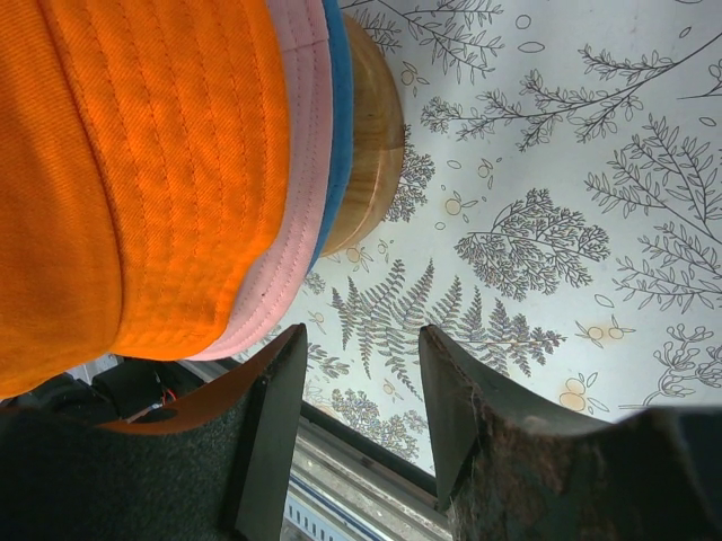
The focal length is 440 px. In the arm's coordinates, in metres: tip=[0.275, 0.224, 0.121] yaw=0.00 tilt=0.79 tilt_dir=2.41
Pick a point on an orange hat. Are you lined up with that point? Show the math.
Orange hat: at (148, 169)
Going straight down, the gripper lands at: (494, 247)
Error right in the picture ≈ -0.044 m
Error up in the picture ≈ 0.055 m
Picture right, in the arm's axes = (cos(yaw), sin(yaw)) = (cos(0.00), sin(0.00)) = (1.000, 0.000)
Picture up, in the arm's axes = (-sin(yaw), cos(yaw)) = (0.000, 1.000)
Move = error right * picture right + error up * picture up = -0.044 * (1.000, 0.000) + 0.055 * (0.000, 1.000) = (-0.044, 0.055) m
New position = tip + move = (0.275, 0.224) + (-0.044, 0.055) = (0.231, 0.279) m
Distance to move = sqrt((-0.044)^2 + 0.055^2) = 0.070 m
Lined up (within 0.02 m)? 0.070 >= 0.02, so no
